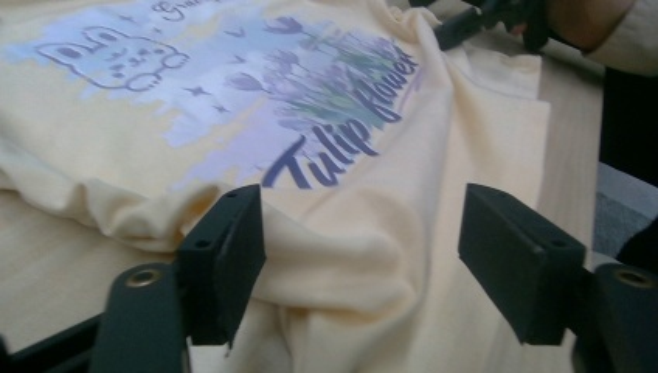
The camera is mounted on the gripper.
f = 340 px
Operator: What's the camera depth reading for the point at x=573, y=209?
(A) 0.077 m
(B) 0.200 m
(C) 0.322 m
(D) 0.124 m
Robot: (B)
Operator: Say whether the point at x=590, y=19 is located less than 0.73 m from the camera that shot this.
(A) No
(B) Yes
Robot: (B)
Operator: The point at x=114, y=80 vs the point at x=84, y=297, which is nearer the lens?
(A) the point at x=114, y=80
(B) the point at x=84, y=297
Robot: (B)
